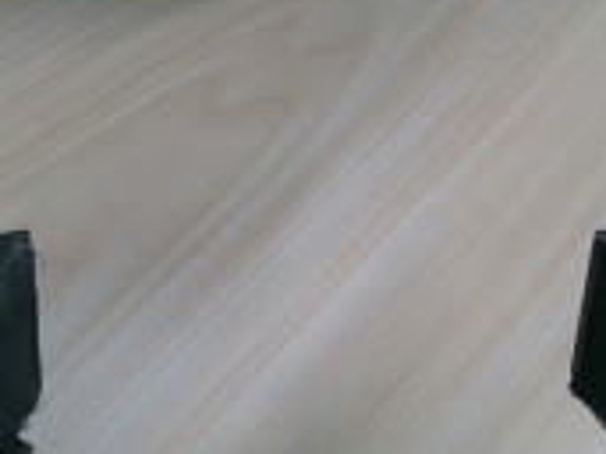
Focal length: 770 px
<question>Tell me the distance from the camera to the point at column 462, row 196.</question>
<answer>0.220 m</answer>
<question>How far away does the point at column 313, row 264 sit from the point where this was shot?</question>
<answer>0.198 m</answer>
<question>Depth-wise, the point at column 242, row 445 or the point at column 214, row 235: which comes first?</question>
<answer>the point at column 242, row 445</answer>
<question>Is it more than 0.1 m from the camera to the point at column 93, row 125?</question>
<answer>yes</answer>
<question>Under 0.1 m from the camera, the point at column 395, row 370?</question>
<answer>no</answer>
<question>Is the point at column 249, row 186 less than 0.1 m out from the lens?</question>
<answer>no</answer>
